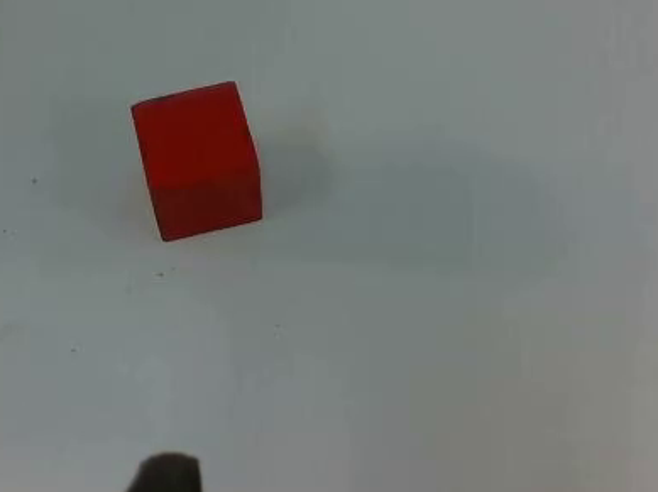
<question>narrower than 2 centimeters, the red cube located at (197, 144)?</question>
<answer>No.</answer>
